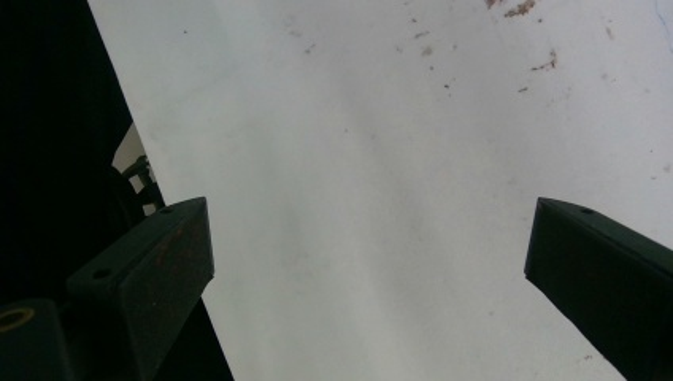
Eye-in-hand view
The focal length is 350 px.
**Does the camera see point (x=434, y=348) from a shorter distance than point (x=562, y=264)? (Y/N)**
N.

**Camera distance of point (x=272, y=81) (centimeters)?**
20.9 centimetres.

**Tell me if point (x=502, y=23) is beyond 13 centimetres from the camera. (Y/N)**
Y.

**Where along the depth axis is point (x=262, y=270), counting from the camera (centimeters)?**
21.6 centimetres.

